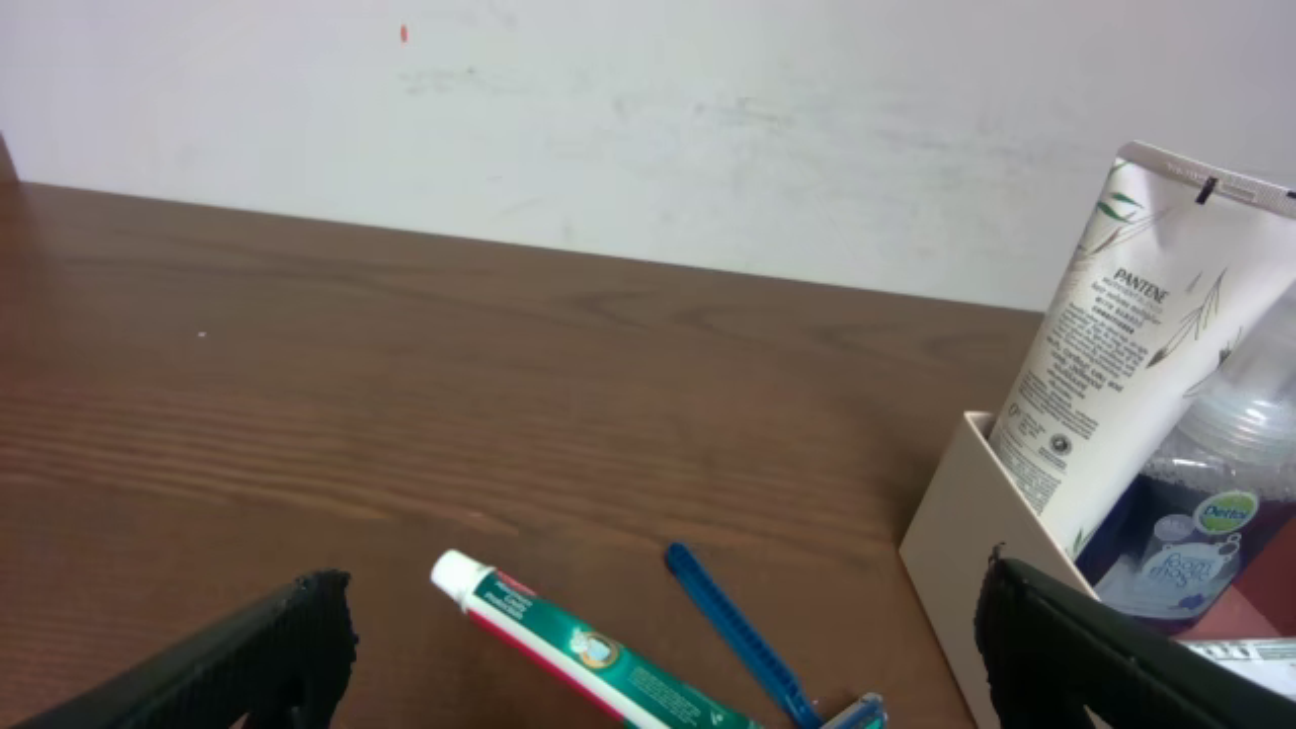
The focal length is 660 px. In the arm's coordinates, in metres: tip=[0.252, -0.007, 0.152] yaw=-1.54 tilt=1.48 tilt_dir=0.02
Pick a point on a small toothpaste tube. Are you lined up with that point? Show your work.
Small toothpaste tube: at (636, 691)
Spot straight below the gripper: below the picture
Offset right in the picture ≈ 0.020 m
Offset up in the picture ≈ 0.082 m
Picture right, in the arm's axes = (cos(yaw), sin(yaw)) = (cos(-1.54), sin(-1.54)) = (0.031, -1.000)
Picture up, in the arm's axes = (-sin(yaw), cos(yaw)) = (1.000, 0.031)
Move = offset right * picture right + offset up * picture up = 0.020 * (0.031, -1.000) + 0.082 * (1.000, 0.031) = (0.083, -0.017) m
Goal = tip + move = (0.252, -0.007) + (0.083, -0.017) = (0.335, -0.024) m
Distance to move = sqrt(0.083^2 + (-0.017)^2) = 0.085 m
Lined up (within 0.02 m)? 0.085 >= 0.02, so no
